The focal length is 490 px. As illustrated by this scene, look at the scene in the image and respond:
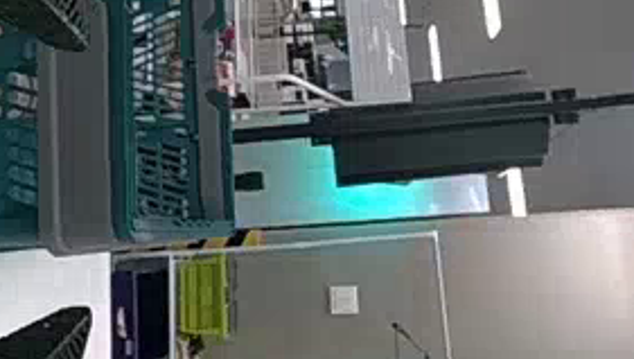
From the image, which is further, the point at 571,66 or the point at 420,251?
the point at 571,66

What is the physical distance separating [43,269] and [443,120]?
1.284 m

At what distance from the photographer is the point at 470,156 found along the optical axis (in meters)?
1.679

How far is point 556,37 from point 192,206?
3.432 metres

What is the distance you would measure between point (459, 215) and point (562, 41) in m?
1.687

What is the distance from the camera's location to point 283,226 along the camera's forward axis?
2372 millimetres

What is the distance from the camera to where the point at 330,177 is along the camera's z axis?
7.853 ft

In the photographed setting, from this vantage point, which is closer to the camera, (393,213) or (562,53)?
(393,213)

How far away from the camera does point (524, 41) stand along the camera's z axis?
385.0 centimetres

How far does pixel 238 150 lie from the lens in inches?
95.45

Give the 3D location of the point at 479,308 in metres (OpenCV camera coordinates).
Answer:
(0.720, 0.575, 2.236)

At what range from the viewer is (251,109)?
1631 mm

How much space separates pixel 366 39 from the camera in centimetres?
170.4

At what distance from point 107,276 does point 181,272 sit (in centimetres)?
128.6

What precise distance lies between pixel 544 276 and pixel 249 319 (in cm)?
135.3

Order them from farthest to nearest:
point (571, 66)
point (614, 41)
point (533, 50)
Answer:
point (533, 50) > point (571, 66) > point (614, 41)

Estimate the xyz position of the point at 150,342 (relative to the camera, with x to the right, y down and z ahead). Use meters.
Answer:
(-0.687, 0.667, 1.969)

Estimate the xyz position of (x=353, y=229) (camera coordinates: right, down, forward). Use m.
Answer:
(0.166, 0.236, 2.351)

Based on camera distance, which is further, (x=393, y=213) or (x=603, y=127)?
(x=603, y=127)

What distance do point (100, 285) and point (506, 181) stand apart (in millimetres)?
3973

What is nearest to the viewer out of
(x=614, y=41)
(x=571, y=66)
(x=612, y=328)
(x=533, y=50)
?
(x=612, y=328)

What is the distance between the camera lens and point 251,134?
5.359ft

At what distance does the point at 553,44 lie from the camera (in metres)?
3.398
